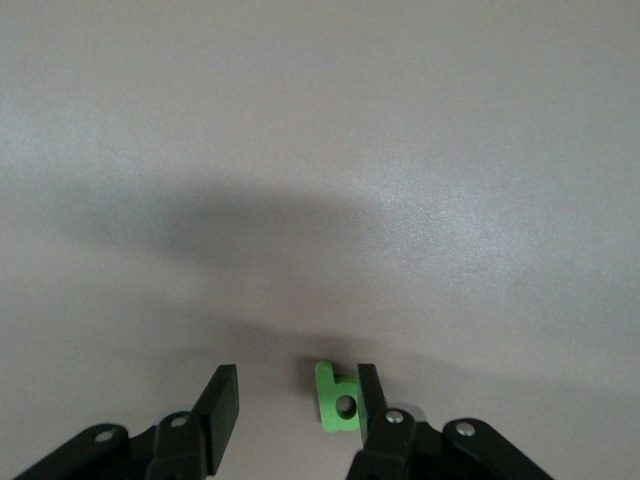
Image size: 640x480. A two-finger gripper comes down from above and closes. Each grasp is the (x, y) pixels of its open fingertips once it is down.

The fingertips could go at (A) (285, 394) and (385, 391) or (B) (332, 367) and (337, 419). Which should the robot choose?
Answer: A

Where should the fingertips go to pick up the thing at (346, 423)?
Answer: [[294, 394], [376, 392]]

